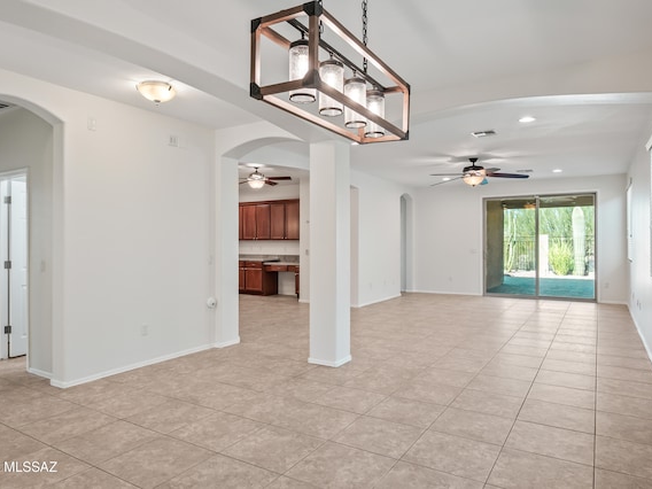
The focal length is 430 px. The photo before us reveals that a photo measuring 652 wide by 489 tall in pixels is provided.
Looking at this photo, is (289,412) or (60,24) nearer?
(60,24)

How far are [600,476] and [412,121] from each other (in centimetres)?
298

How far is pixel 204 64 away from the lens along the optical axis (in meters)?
2.86

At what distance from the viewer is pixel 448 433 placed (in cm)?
292

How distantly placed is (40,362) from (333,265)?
3.03 metres

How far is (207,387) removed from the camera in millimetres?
3867

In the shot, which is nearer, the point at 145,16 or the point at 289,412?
the point at 145,16

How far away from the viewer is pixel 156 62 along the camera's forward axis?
2.71 m

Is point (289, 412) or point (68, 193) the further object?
point (68, 193)

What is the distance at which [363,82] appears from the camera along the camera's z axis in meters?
2.14

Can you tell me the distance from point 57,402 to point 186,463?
1686 millimetres

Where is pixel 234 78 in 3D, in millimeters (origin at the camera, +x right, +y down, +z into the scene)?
(-648, -1178, 3080)

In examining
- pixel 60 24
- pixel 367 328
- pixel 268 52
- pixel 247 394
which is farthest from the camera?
pixel 367 328

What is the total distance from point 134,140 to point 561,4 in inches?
152

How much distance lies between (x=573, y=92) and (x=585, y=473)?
2.60 m

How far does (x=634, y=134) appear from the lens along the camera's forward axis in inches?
219

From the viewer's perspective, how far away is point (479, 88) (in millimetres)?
3607

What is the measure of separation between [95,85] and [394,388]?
12.3 feet

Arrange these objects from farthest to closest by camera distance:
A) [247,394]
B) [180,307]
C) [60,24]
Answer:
[180,307]
[247,394]
[60,24]

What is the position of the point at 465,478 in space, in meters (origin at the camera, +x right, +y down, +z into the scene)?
(0.76, 1.28, 2.37)

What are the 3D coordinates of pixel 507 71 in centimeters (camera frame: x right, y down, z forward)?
(143, -136, 341)

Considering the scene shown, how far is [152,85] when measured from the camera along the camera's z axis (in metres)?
3.65

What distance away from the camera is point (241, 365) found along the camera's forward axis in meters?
4.53
